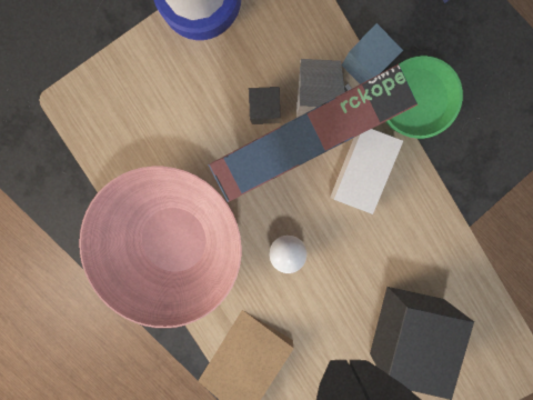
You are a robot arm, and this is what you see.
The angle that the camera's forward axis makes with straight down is 5 degrees.
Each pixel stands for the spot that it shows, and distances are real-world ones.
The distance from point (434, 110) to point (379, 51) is 9.0 cm.
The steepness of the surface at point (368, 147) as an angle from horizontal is 0 degrees.
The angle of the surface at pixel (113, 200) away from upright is 45 degrees.
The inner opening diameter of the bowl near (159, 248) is 16.2 cm.
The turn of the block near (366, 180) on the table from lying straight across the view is 69 degrees.
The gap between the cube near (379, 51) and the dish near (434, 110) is 0.7 cm.
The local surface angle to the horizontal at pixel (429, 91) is 0 degrees.
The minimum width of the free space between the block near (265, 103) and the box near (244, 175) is 2.5 cm.
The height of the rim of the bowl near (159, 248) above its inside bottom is 4.1 cm.
